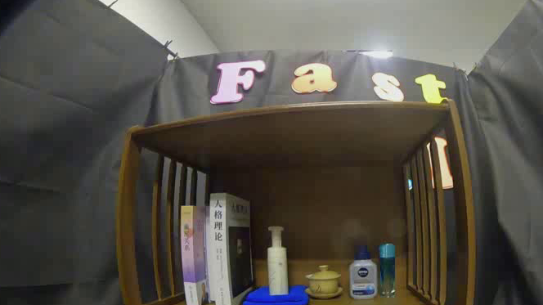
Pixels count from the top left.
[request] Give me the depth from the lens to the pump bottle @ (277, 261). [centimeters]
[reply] It's roughly 53.4 cm from the lens.
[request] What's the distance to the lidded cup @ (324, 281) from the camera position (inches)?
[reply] 19.5 in, roughly.
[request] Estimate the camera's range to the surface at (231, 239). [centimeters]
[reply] Around 51.4 cm.
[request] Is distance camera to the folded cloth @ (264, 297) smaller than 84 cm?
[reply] Yes
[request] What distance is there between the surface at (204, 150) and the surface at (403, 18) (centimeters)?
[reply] About 272.8 cm.
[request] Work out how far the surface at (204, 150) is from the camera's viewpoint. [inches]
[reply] Roughly 22.3 in.
